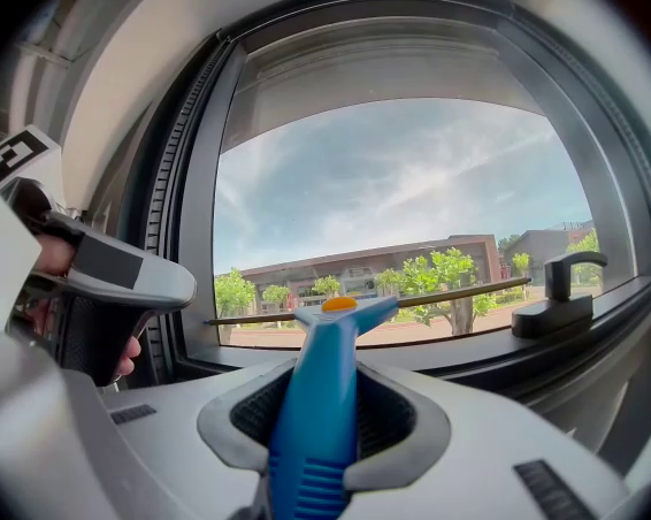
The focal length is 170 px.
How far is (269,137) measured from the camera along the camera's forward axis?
0.38 metres

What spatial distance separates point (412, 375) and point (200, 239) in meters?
0.27

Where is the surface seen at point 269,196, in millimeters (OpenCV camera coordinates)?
(-121, -140, 360)

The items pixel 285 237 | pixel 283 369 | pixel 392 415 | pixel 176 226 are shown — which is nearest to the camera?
pixel 392 415

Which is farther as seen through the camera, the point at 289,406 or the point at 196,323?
the point at 196,323

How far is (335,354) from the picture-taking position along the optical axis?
0.08 meters

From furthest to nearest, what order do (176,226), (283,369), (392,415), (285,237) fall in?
(285,237)
(176,226)
(283,369)
(392,415)

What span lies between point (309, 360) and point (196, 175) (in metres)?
0.28

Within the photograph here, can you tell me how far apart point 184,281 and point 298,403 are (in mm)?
96

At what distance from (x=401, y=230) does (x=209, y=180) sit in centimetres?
32.9

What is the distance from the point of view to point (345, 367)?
3.06 inches

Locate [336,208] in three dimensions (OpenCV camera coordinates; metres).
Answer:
(0.021, -0.099, 0.330)

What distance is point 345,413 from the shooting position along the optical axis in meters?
0.06

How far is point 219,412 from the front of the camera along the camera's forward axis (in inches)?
1.59

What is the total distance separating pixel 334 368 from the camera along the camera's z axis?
76 mm

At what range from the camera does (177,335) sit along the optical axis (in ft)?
0.53

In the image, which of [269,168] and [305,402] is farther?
[269,168]

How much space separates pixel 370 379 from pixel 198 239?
25.2 centimetres

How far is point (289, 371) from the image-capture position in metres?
0.08

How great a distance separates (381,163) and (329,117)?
0.18 meters

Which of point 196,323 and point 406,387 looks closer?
point 406,387

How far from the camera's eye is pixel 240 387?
58 millimetres

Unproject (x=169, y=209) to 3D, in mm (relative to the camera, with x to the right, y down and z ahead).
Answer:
(-195, -67, 172)
